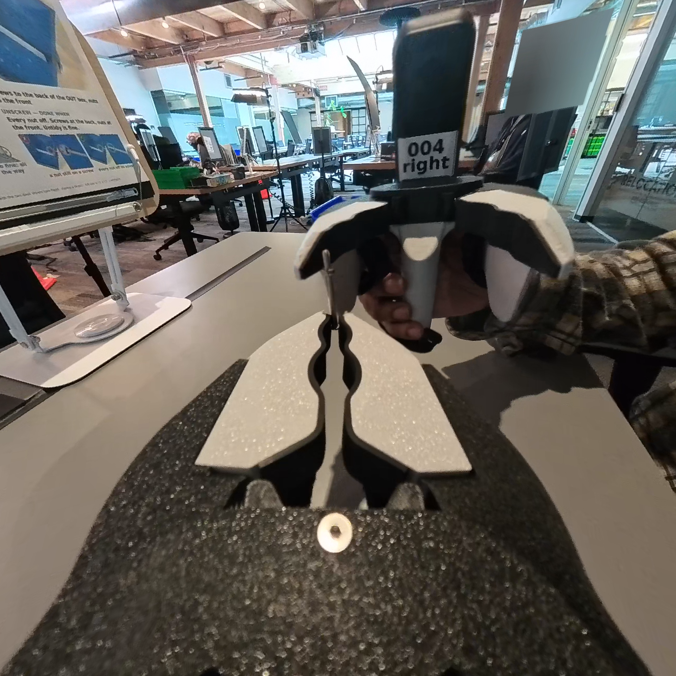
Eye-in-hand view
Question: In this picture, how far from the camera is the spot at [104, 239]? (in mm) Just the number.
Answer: 420

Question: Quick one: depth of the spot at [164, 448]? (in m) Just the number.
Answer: 0.067

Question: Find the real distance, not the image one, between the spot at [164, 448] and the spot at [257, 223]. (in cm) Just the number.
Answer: 372.8

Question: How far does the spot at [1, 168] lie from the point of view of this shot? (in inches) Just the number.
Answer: 11.3

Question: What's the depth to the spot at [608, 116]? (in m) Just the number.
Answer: 3.501

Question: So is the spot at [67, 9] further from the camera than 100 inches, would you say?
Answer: yes

